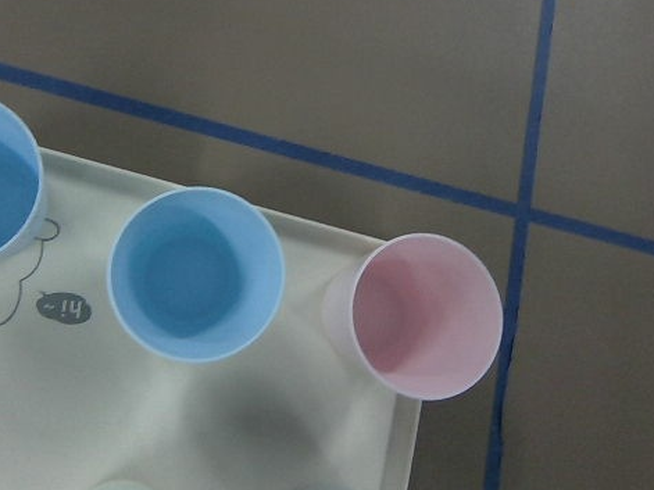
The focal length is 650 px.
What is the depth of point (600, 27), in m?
0.46
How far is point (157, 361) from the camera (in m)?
0.35
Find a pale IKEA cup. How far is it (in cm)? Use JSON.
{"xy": [414, 311], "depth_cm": 37.1}
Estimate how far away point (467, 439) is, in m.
0.38
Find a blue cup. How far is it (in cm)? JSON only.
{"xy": [195, 269], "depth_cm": 35.8}
